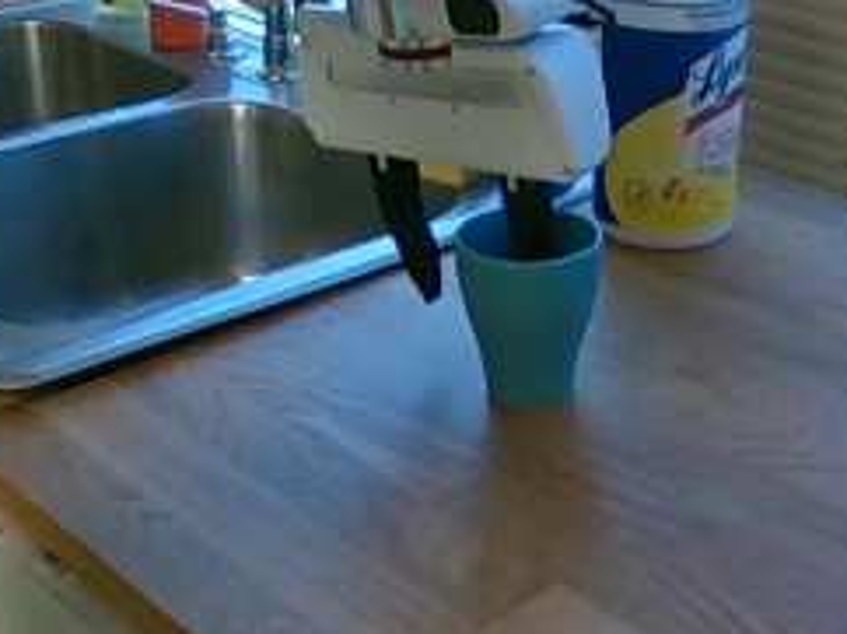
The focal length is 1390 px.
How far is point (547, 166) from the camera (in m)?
0.72
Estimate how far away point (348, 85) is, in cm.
78.4
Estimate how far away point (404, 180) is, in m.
0.81
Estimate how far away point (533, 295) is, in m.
0.79
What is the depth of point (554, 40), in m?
0.69
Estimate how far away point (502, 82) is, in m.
0.72
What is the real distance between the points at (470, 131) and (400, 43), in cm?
5.8
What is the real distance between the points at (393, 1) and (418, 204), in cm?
14.9
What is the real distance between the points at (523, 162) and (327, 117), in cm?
14.4
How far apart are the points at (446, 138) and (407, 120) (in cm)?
2.8
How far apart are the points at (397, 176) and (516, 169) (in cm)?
9.7
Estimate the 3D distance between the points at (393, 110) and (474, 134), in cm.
5.7
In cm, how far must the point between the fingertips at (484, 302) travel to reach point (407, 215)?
6.9
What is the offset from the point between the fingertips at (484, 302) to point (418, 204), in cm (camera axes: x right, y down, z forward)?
-3.9, -5.8, -0.7
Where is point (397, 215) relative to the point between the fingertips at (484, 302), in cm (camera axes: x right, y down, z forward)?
-5.1, -5.1, -0.8
